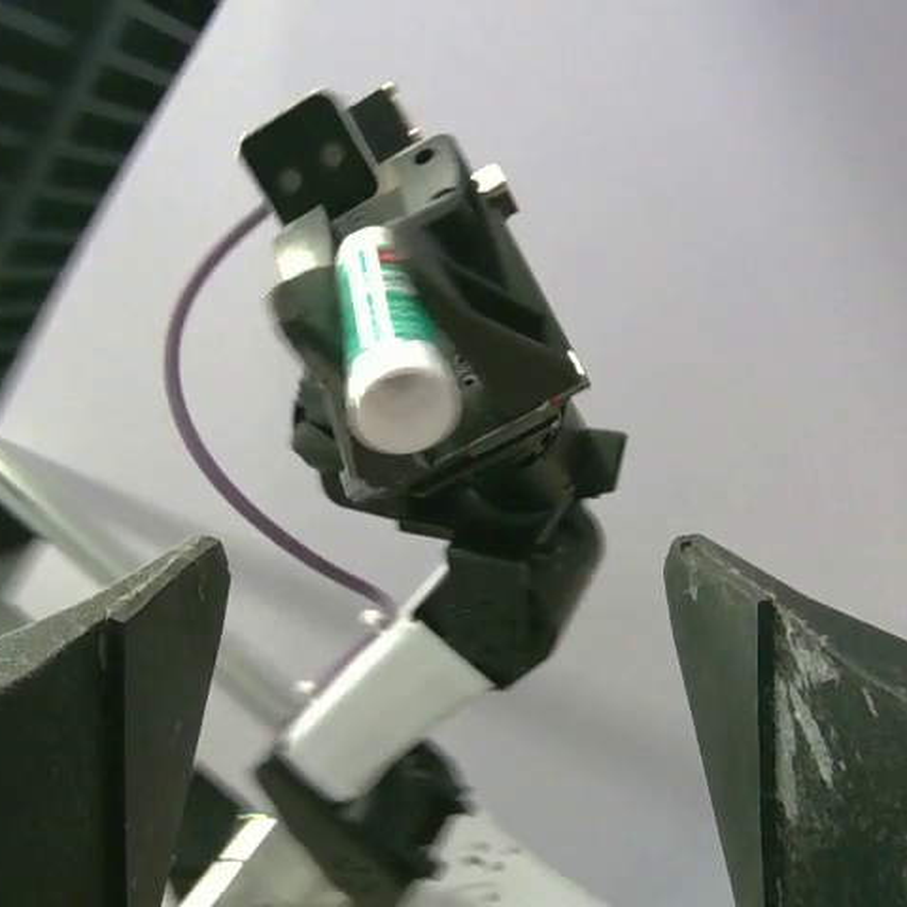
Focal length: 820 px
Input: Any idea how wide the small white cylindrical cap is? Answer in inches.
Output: approx. 0.8 inches
